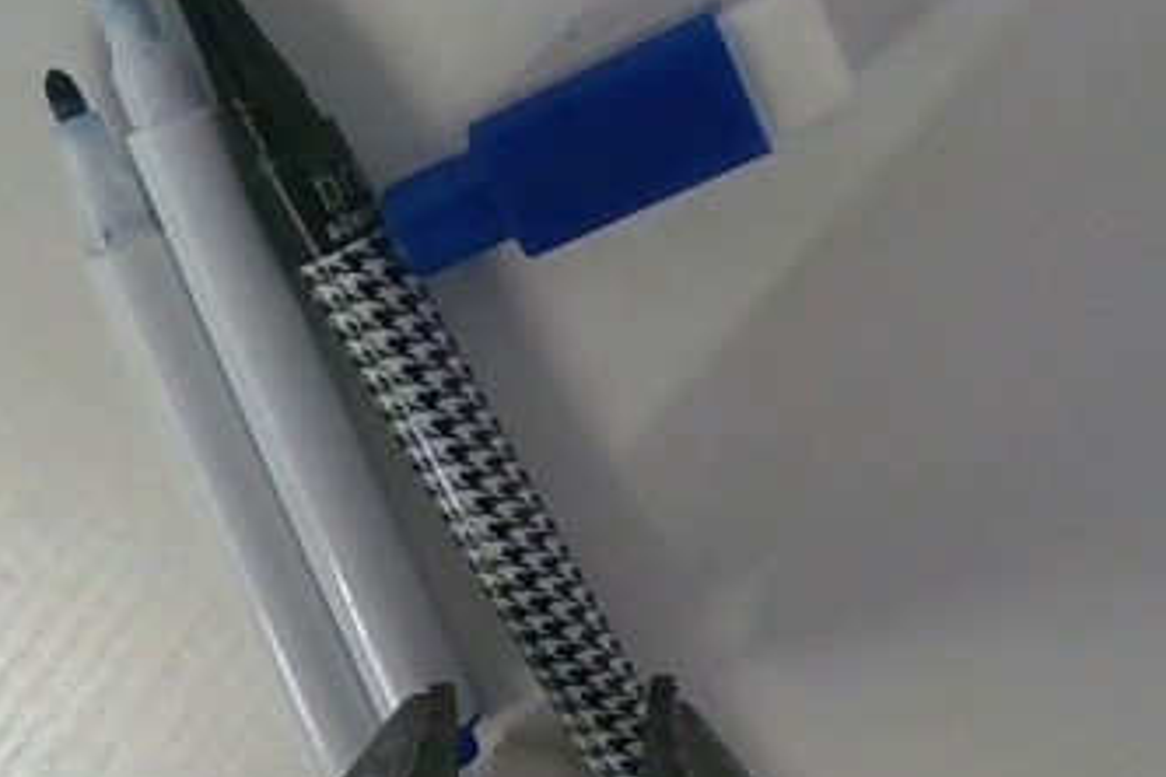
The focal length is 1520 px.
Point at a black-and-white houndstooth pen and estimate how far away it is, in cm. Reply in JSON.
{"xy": [309, 194], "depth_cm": 13.8}
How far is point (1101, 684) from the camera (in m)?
0.154
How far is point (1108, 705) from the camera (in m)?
0.155
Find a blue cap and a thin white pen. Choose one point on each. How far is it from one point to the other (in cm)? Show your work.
Blue cap: at (642, 124), depth ≈ 12.8 cm
Thin white pen: at (145, 302), depth ≈ 15.0 cm
Difference across the image ≈ 5.0 cm
Depth difference = 15.0 - 12.8 = 2.2 cm
Total distance = sqrt(difference across the image^2 + depth difference^2) = sqrt(5.0^2 + 2.2^2) = 5.5 cm
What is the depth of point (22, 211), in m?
0.149
